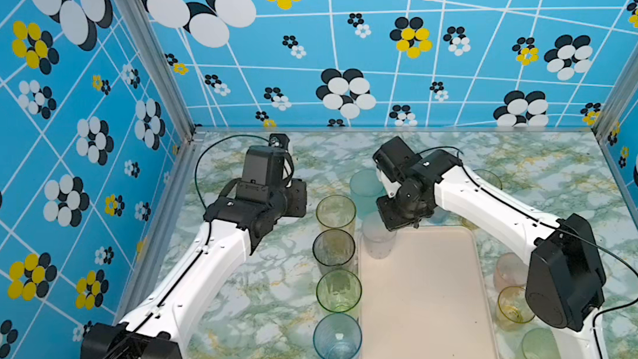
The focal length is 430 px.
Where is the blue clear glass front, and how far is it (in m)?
(337, 343), 0.855 m
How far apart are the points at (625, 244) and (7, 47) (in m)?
1.248
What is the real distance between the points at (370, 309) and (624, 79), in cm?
86.0
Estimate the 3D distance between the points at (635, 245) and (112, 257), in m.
1.166
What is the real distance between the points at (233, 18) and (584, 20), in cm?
82.3
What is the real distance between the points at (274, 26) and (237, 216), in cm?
59.7
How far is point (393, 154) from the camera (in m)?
0.743
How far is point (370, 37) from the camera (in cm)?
105.3
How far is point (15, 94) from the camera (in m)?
0.670
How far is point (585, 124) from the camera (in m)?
1.256
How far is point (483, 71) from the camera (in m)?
1.130
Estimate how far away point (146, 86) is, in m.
1.069
